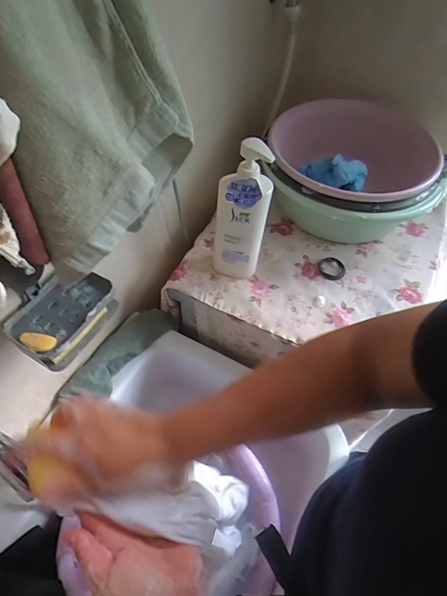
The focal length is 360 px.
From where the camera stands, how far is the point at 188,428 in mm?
323

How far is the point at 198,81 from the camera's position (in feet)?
2.779

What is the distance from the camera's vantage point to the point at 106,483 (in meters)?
0.320

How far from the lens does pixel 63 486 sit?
0.315 m

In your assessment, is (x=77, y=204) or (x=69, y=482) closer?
(x=69, y=482)

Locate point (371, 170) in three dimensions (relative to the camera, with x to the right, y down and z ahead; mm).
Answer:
(442, -380, 1077)

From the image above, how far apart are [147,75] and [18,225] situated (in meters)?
0.199

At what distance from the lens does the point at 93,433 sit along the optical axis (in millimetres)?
335

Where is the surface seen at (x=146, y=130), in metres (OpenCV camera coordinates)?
(-0.088, -0.191, 0.411)

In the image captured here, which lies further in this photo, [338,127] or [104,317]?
[338,127]

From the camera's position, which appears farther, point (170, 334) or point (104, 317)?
point (170, 334)

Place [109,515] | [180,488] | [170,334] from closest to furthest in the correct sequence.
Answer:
[109,515], [180,488], [170,334]

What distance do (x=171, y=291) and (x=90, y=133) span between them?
399mm

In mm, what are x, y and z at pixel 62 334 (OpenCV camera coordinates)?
(-209, 47, 468)

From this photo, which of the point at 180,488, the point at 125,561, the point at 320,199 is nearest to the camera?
the point at 125,561

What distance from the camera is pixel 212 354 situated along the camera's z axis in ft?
2.445

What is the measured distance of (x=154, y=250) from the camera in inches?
30.40

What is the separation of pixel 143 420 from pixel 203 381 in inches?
17.24

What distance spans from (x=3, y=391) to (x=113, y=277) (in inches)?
10.75

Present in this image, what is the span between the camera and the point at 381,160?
3.332ft

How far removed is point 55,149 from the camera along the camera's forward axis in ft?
1.071

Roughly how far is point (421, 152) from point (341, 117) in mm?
294

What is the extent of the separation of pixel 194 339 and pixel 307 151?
0.672 meters
